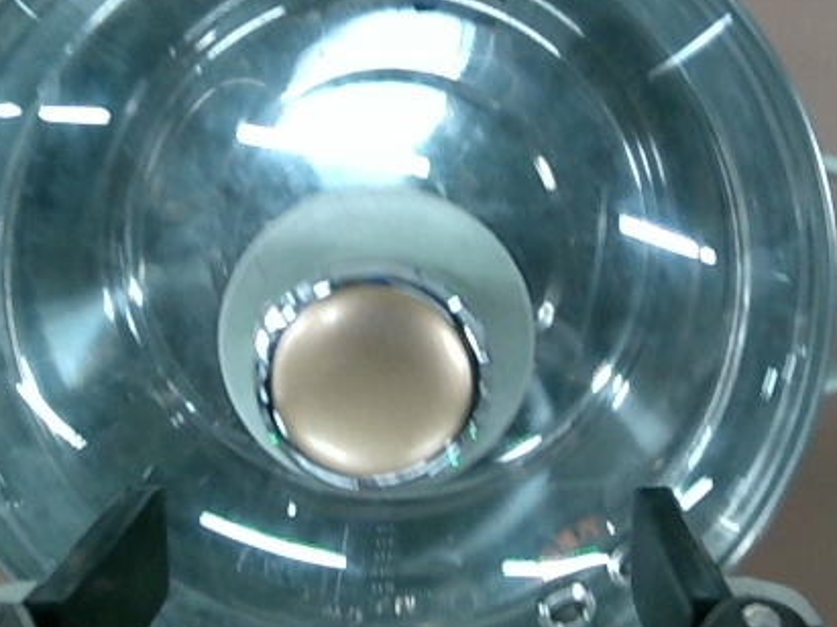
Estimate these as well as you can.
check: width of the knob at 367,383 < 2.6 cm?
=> no
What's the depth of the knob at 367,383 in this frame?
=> 14.9 cm
